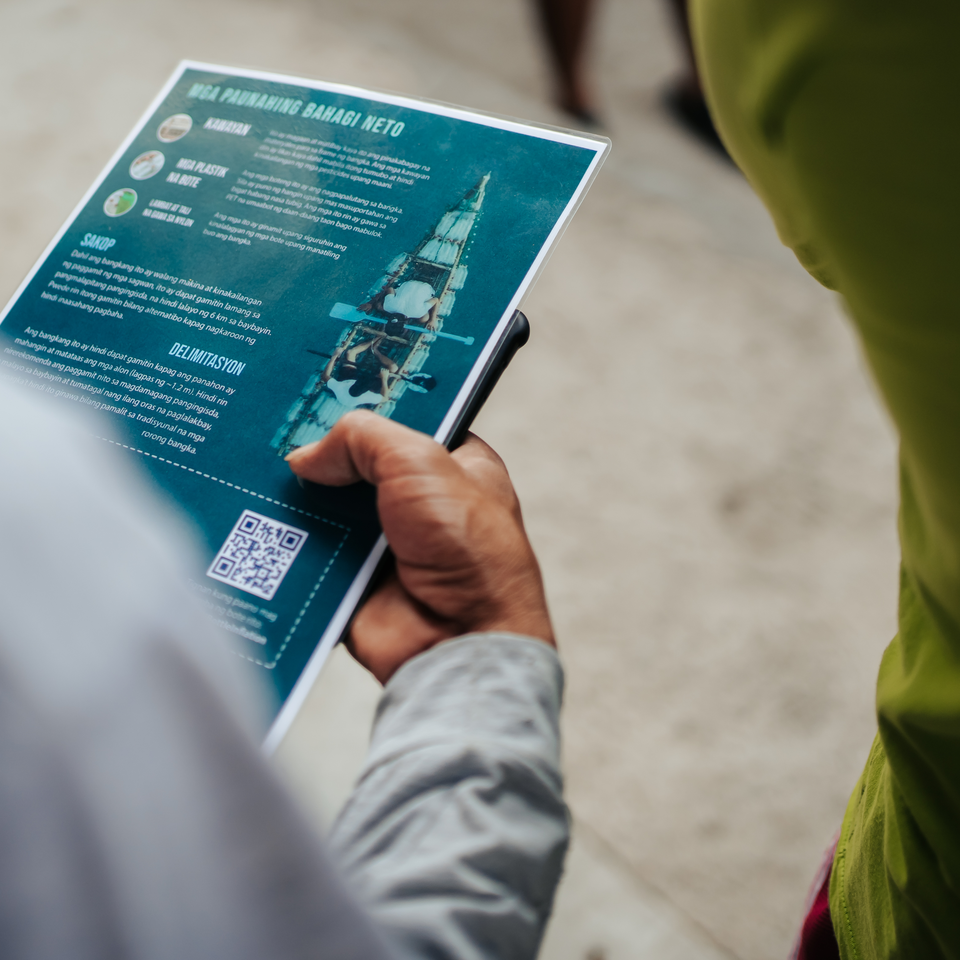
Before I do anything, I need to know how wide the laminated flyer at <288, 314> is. About 19.8 centimetres.
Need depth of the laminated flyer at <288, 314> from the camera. Looks like 59.3 centimetres.
